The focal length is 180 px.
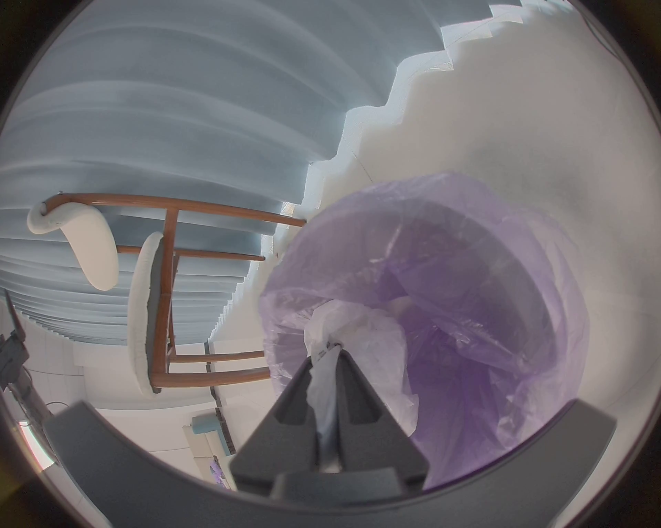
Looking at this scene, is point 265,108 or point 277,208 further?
point 277,208

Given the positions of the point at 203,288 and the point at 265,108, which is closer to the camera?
the point at 265,108

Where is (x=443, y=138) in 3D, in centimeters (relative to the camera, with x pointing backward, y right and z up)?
(-26.2, 21.9, 24.1)

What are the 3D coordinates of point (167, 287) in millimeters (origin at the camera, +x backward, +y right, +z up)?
(-368, -430, -61)

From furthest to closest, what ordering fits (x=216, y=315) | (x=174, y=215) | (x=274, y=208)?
(x=216, y=315) > (x=274, y=208) > (x=174, y=215)

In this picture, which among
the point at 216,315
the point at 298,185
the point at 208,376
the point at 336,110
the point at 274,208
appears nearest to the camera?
the point at 208,376

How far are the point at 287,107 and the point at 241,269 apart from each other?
30.06 inches

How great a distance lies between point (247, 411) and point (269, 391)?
708 mm

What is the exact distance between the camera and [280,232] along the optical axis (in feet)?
2.326

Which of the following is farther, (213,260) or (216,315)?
(216,315)

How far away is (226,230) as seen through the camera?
2.153 feet

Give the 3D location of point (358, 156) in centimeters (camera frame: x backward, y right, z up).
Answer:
(-42.4, 7.5, 28.3)

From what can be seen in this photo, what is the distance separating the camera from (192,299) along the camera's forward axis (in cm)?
95.5

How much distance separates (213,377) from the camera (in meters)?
0.272

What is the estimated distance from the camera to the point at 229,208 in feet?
1.353

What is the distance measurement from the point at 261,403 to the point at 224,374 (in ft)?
2.824

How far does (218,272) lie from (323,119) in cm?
79.0

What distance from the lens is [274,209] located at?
62.1 cm

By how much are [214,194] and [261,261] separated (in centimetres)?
43.0

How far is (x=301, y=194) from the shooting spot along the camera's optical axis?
0.541 metres

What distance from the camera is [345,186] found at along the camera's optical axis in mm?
455

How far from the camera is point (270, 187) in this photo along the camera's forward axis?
47.3cm

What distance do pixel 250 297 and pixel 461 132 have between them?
106.8cm
